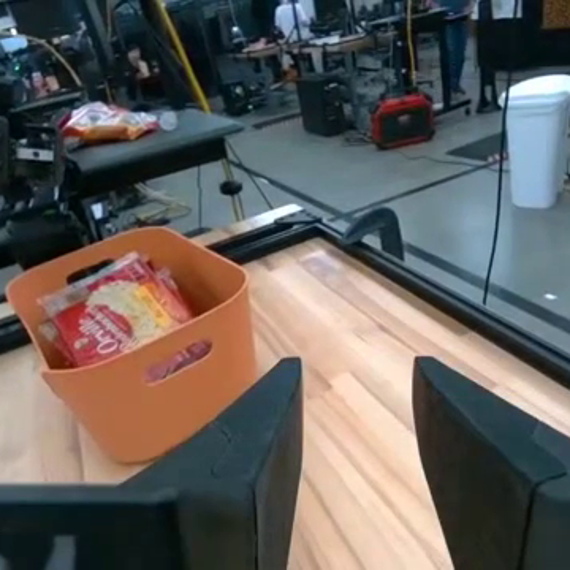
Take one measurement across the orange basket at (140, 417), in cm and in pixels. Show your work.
True span: about 16.7 cm
Opposite edges: (48, 384), (246, 293)
Apparent span = sqrt((246 - 48)^2 + (384 - 293)^2) = 218 px
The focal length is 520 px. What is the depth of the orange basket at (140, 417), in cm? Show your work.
Distance from the camera = focal length * true span / apparent span = 520 * 16.7 / 218 = 39.8 cm
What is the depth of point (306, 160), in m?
4.400
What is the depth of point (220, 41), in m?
5.504
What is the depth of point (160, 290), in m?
0.518
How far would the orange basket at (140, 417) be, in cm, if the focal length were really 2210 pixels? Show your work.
Distance from the camera = focal length * true span / apparent span = 2210 * 16.7 / 218 = 169.3 cm
